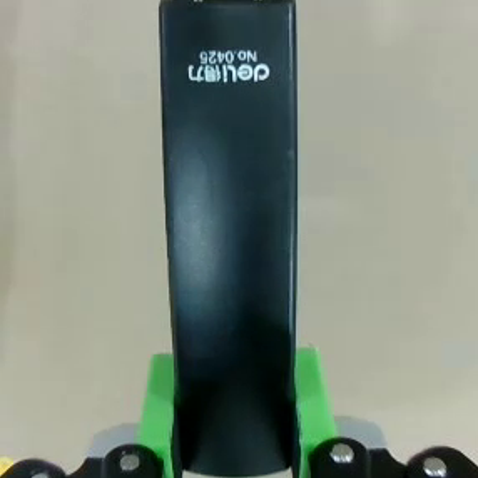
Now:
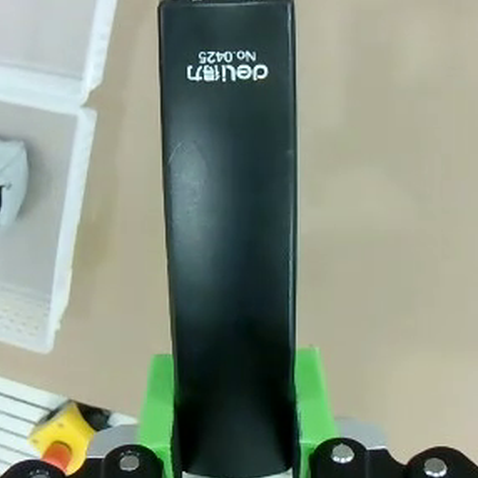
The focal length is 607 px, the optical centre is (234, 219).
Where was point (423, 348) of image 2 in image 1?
[461, 392]
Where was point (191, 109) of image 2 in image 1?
moved
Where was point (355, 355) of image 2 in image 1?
[367, 404]
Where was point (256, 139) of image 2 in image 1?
moved
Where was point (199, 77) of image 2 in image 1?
moved
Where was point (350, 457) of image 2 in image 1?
on the gripper
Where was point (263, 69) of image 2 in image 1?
moved
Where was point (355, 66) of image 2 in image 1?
out of view
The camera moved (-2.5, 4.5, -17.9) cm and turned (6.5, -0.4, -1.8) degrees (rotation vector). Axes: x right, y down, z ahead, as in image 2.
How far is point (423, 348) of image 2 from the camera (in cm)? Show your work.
In image 1: (461, 392)
Lens distortion: too large to triangulate
Depth: about 55.2 cm
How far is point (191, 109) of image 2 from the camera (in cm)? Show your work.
In image 1: it moved, so can't triangulate
Depth: about 11.2 cm
